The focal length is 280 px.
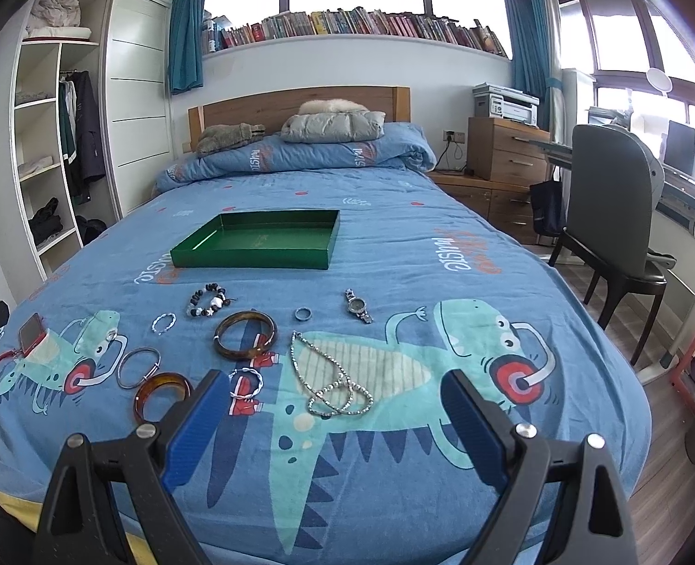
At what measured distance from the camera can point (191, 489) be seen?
16.1 centimetres

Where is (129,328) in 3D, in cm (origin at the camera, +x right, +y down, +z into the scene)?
(-31.8, 6.6, 32.2)

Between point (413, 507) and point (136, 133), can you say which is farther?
point (136, 133)

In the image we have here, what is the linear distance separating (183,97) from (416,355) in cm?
231.7

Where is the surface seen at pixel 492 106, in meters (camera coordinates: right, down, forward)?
(0.935, -1.129, 1.383)

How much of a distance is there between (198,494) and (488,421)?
8.98 inches

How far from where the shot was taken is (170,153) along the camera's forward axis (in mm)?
1704

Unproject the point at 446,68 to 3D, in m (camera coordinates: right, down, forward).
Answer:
(0.717, -1.520, 1.492)

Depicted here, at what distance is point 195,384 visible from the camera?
0.254 meters

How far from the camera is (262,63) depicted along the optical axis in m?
1.468

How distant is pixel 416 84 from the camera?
5.147 feet

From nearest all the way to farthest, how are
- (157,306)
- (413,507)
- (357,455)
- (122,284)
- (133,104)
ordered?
(413,507), (357,455), (157,306), (122,284), (133,104)

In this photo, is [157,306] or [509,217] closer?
[157,306]

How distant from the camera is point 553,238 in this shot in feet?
5.607

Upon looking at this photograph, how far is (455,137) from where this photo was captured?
1750 mm

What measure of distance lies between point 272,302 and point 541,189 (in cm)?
173.6

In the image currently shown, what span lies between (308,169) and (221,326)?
4.044ft

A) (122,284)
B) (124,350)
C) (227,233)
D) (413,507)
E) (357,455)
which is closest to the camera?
(413,507)

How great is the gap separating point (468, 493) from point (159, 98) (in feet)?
8.106

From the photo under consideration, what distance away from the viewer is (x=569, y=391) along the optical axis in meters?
0.214

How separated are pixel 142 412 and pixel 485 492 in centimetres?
33.0

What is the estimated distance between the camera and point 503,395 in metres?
0.232

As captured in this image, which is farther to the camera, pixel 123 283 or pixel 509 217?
pixel 509 217
